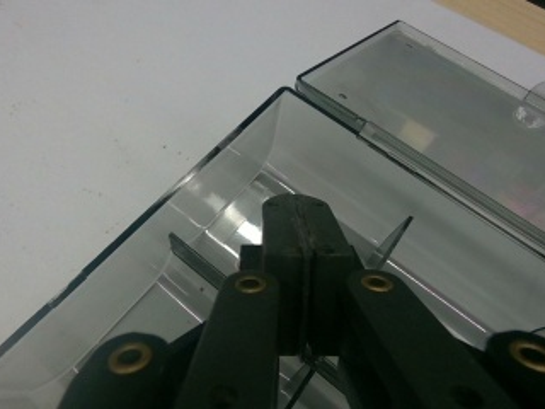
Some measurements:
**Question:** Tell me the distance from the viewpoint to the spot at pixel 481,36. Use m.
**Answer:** 0.232 metres.

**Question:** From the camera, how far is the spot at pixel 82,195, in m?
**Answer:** 0.149 metres.

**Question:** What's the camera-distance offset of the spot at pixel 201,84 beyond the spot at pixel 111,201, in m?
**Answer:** 0.037 metres.

